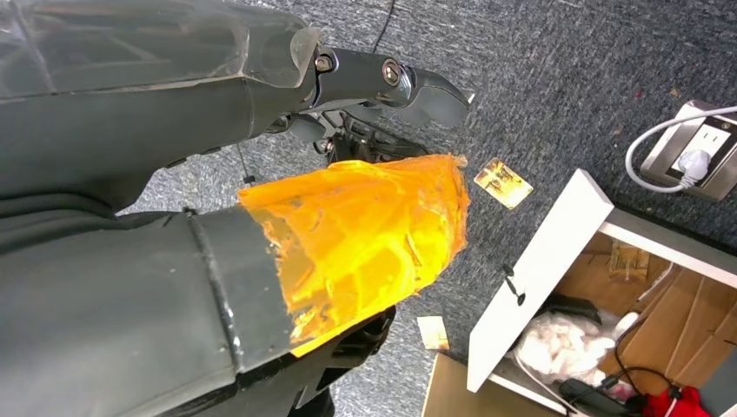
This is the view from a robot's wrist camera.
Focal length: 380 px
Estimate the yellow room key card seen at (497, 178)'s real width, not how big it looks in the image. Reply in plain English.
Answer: The true width of the yellow room key card seen at (497, 178) is 0.054 m.
